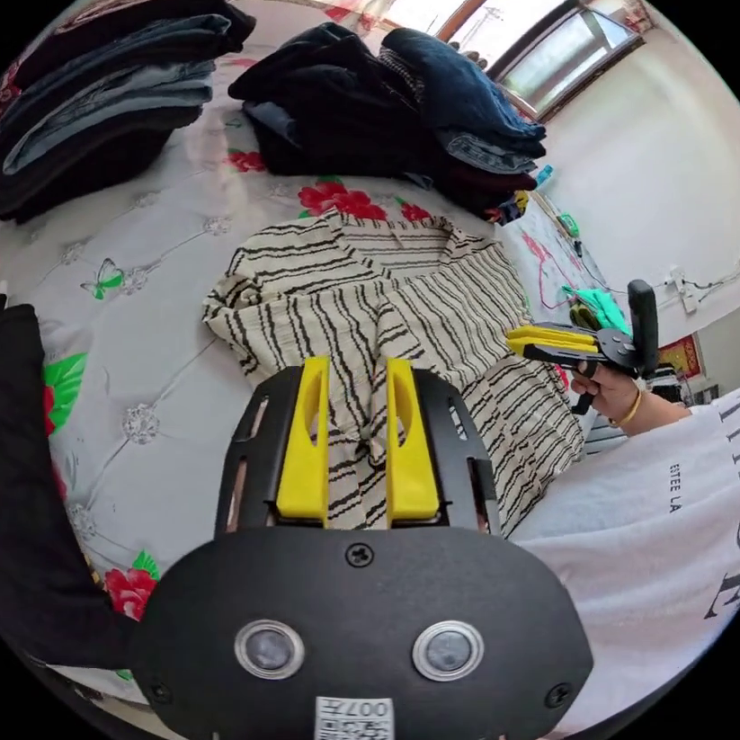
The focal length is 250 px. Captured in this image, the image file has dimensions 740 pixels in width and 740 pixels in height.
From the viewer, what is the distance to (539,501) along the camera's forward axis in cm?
32.5

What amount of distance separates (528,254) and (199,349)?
3.018 ft

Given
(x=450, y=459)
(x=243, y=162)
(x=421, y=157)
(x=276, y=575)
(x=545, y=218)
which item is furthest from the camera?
(x=545, y=218)

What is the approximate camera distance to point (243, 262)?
0.219 m

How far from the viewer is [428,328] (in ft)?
1.033

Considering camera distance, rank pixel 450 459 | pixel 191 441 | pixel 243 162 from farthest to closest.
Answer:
pixel 243 162 > pixel 191 441 > pixel 450 459

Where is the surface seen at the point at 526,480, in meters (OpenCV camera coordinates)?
(0.249, 0.178, 0.337)

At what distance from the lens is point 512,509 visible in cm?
30.8

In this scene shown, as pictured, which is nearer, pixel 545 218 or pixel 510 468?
pixel 510 468

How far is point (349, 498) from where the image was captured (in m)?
0.219

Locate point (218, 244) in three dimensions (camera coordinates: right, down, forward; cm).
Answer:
(-18.1, -15.0, 24.7)

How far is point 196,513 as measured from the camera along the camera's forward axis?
167 millimetres

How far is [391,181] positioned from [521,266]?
439mm

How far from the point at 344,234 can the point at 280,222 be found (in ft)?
0.308

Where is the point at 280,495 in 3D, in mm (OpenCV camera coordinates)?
(-25, 36, 64)

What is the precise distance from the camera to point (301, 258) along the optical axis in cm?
28.8

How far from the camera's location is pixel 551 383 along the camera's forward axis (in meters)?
0.479

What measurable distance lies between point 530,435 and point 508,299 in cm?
25.1

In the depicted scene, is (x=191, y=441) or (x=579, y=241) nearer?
(x=191, y=441)

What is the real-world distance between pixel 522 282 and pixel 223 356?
68.7 cm

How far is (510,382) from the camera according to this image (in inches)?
15.63

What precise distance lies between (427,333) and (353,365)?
0.361 feet

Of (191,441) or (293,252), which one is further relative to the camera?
(293,252)
